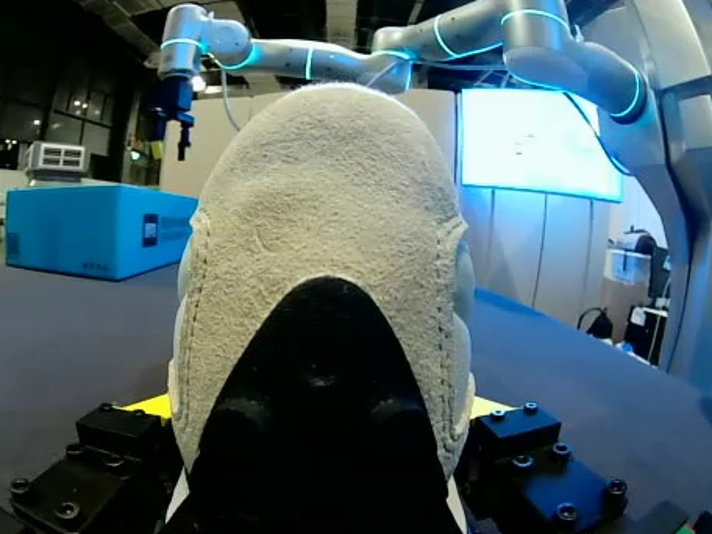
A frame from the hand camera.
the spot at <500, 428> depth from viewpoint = 70 mm
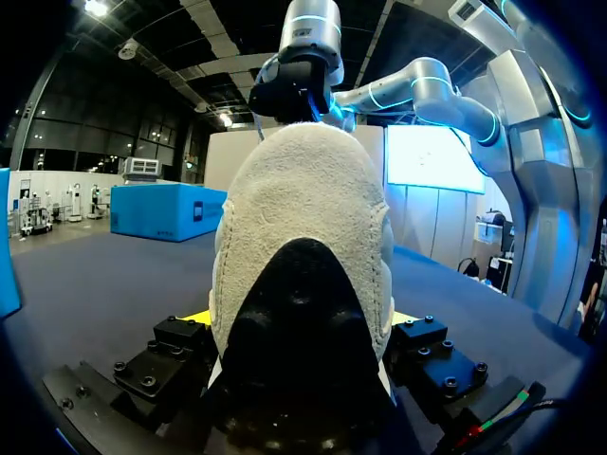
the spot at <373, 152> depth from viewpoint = 2003 mm
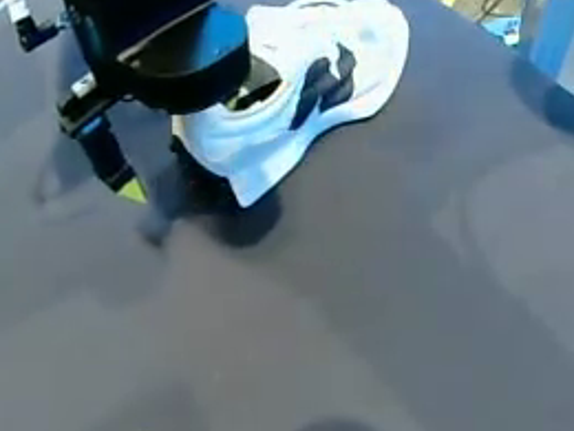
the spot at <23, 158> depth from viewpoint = 500 mm
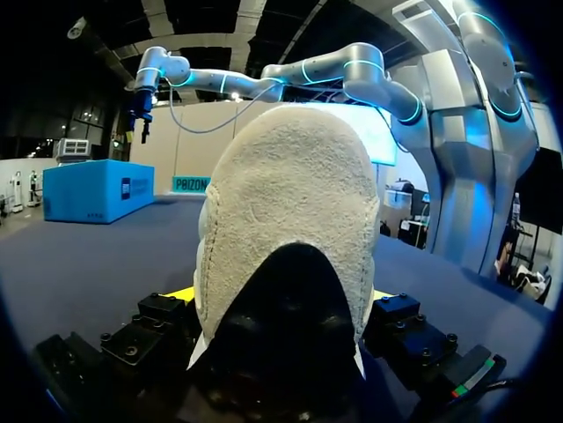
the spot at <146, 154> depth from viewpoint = 2037 mm
